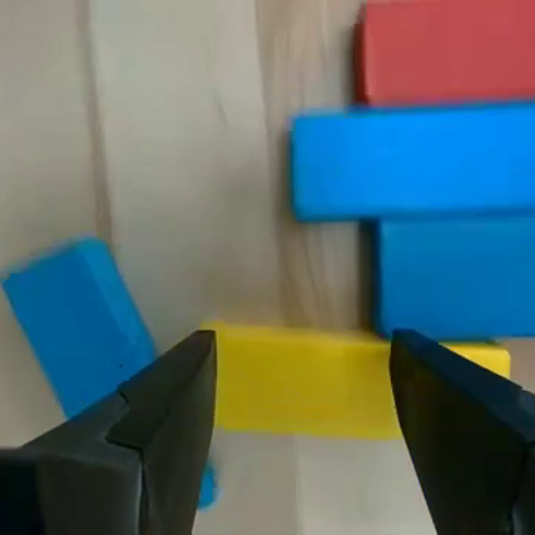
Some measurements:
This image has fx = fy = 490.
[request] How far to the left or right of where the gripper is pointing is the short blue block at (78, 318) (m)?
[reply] Left by 0.06m.
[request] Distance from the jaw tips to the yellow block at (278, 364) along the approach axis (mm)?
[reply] 7mm.
